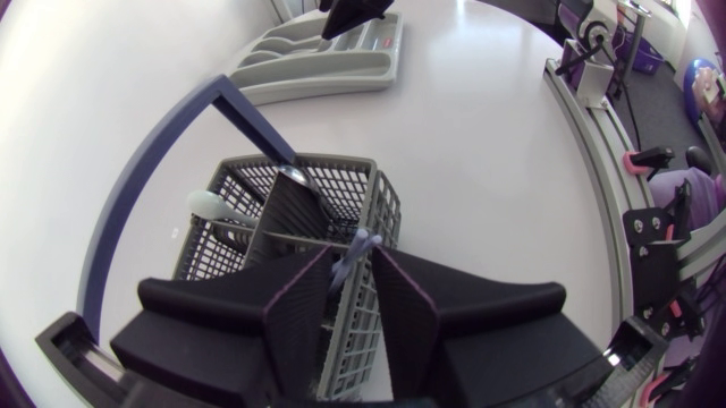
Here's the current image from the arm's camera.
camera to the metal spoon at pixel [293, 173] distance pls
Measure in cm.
around 18.2cm
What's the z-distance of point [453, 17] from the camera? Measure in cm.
around 48.5cm
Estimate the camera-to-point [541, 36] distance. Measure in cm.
around 38.3cm
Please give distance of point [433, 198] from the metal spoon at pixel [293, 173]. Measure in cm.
around 16.1cm
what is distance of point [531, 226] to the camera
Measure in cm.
around 22.1cm
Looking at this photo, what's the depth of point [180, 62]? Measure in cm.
around 60.4cm
